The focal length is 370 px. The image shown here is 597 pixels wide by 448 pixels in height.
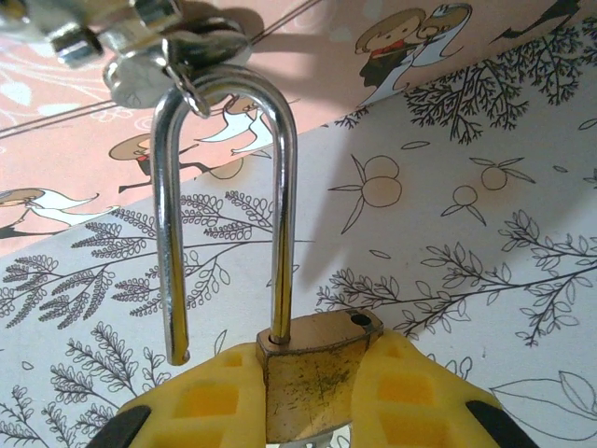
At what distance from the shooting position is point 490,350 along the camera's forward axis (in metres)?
0.10

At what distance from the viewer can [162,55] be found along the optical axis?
0.05m

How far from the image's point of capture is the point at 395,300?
101 millimetres

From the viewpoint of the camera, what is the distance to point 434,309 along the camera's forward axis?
0.10m

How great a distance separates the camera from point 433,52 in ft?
0.29

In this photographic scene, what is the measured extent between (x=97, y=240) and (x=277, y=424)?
0.08 meters

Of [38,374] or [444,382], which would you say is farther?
[38,374]

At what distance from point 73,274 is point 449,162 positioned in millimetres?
121

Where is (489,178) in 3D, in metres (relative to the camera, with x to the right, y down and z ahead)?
(0.052, -0.012, 0.100)

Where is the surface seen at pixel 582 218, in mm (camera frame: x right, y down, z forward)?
(75, -1, 95)

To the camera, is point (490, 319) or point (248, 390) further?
point (490, 319)

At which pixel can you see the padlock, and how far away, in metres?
(312, 372), 0.080 metres

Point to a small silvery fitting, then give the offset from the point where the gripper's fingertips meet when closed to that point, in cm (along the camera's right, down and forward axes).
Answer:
(140, 69), offset (-2.4, -5.8, -4.2)

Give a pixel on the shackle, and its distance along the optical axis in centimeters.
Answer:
(280,188), 7.0 centimeters

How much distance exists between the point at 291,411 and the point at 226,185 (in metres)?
0.07

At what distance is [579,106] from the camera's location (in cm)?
9.8

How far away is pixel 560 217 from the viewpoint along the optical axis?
0.316 feet

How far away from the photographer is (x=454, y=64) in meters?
0.10

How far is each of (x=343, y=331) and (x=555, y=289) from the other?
0.06m

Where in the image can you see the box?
[75,140]

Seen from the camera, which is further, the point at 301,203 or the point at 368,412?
the point at 301,203
